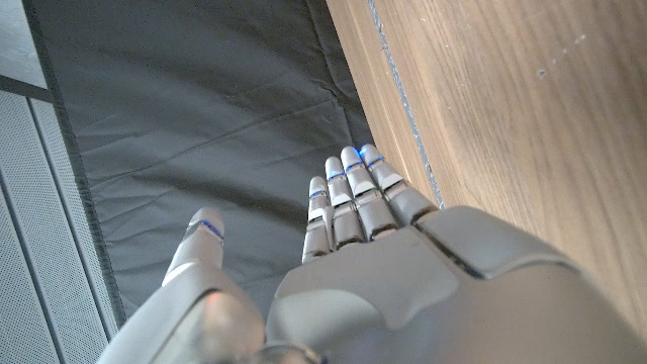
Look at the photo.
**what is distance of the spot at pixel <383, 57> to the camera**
34.3 centimetres

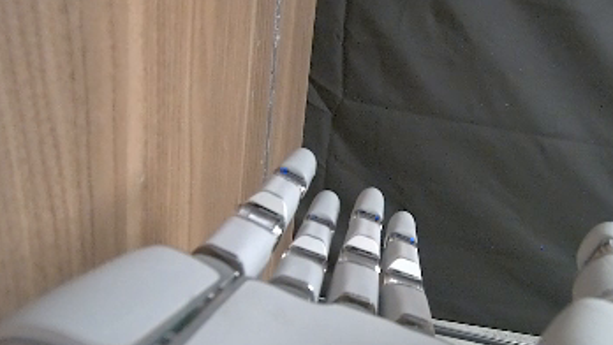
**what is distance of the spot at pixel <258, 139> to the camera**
41.8 centimetres

